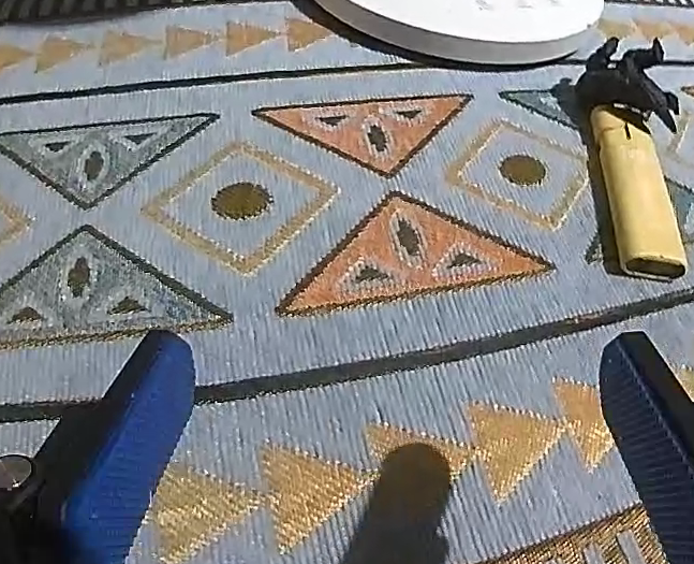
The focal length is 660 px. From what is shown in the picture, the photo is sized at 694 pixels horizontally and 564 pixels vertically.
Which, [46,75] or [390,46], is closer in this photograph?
[46,75]

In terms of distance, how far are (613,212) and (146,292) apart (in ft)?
0.499

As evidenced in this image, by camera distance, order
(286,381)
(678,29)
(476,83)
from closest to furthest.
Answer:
1. (286,381)
2. (476,83)
3. (678,29)

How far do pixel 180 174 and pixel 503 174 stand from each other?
0.110 metres

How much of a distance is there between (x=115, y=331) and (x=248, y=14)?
16.5cm

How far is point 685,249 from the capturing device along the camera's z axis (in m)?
0.210

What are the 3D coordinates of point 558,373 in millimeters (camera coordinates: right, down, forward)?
(58, 27, 177)

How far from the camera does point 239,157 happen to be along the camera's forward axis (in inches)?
8.49

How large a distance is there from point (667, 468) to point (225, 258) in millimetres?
136

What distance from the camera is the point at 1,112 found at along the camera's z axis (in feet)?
0.711

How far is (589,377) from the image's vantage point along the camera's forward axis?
177 millimetres

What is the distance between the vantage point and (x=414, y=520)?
0.488 feet

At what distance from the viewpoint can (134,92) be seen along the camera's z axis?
9.09 inches

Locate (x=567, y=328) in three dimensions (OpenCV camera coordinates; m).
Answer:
(0.064, 0.015, 0.187)

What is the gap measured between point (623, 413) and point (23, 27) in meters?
0.274

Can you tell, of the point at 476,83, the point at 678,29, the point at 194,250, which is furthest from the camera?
the point at 678,29

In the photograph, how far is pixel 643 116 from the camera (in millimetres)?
238

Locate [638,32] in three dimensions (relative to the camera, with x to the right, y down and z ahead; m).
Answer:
(0.153, -0.126, 0.303)

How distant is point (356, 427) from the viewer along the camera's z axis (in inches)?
6.41

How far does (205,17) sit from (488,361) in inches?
7.47

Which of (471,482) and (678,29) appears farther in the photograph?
(678,29)

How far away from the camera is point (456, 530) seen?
0.485 feet

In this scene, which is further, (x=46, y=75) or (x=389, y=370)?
(x=46, y=75)
